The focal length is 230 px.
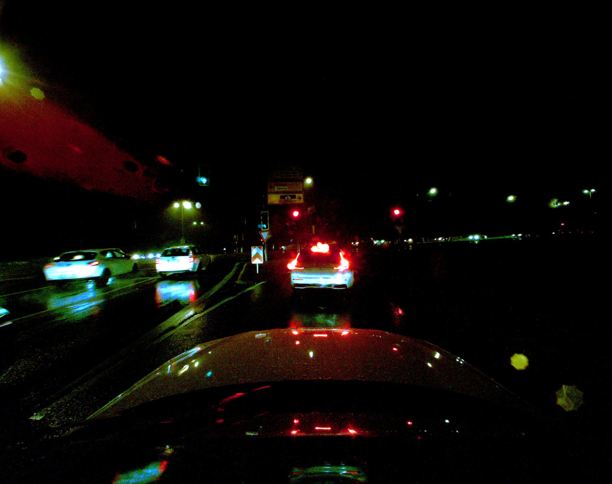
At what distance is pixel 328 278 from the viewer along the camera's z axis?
5983 millimetres

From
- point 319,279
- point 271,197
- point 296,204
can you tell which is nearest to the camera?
point 319,279

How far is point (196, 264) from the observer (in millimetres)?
10796

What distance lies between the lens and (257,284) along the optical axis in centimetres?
809

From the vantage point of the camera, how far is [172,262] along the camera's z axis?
9992 mm

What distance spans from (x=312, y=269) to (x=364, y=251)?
20616 millimetres

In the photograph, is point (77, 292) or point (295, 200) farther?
point (295, 200)

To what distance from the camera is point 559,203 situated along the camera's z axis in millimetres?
23799

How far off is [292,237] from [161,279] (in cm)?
4162

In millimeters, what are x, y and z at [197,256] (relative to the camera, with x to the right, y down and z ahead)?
(-5549, 749, 11286)

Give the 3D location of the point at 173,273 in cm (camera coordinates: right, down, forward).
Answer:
(-601, 140, 1004)

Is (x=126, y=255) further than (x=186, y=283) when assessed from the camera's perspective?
Yes

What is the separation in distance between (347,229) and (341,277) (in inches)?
2408

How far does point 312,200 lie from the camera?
51.5 feet

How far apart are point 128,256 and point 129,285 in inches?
151

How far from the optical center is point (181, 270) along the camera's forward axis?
10.1m

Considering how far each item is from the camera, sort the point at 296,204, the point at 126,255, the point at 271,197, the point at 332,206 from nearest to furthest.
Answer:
the point at 126,255 → the point at 271,197 → the point at 296,204 → the point at 332,206

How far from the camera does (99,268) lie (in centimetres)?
892

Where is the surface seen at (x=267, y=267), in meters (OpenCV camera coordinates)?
(-2.32, 1.42, 12.37)

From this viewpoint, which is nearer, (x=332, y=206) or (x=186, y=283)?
(x=186, y=283)

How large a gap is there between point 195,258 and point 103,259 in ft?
10.9

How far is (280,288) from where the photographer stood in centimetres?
749

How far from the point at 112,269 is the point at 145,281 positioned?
1.78 metres
